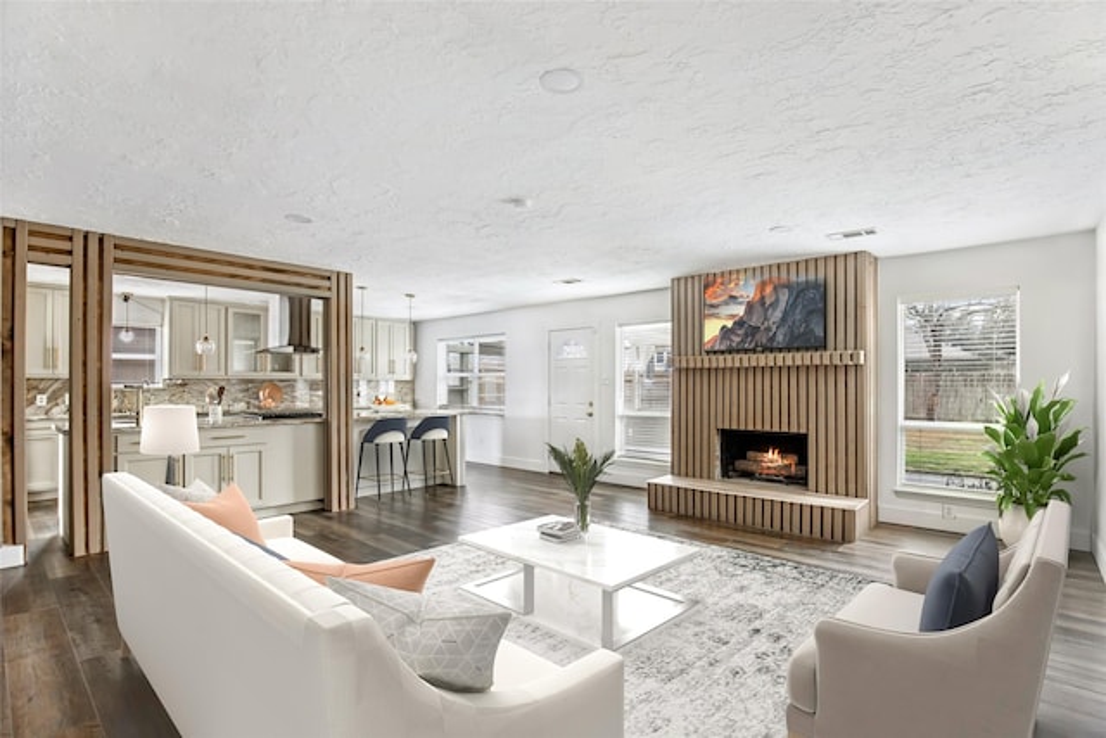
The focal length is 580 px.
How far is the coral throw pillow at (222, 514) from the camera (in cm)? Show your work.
Edge pixels: (190, 501), (263, 543)
Physical size ≈ 36.5 cm
Size in the image = √((263 − 190)² + (543 − 501)²) = 84 px
Distance = focal length × physical size / size in the image = 580 × 36.5 / 84 = 252.0 cm
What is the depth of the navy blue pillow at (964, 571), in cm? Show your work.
Edge pixels: (980, 525), (951, 629)
Physical size ≈ 34.4 cm
Size in the image = √((980 − 951)² + (629 − 525)²) = 108 px
Distance = focal length × physical size / size in the image = 580 × 34.4 / 108 = 184.7 cm
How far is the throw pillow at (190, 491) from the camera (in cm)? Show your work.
Edge pixels: (157, 485), (216, 494)
Physical size ≈ 27.9 cm
Size in the image = √((216 − 157)² + (494 − 485)²) = 60 px
Distance = focal length × physical size / size in the image = 580 × 27.9 / 60 = 269.7 cm
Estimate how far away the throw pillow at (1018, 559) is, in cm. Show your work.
Edge pixels: (1043, 509), (992, 610)
Physical size ≈ 34.9 cm
Size in the image = √((1043 − 992)² + (610 − 509)²) = 113 px
Distance = focal length × physical size / size in the image = 580 × 34.9 / 113 = 179.1 cm
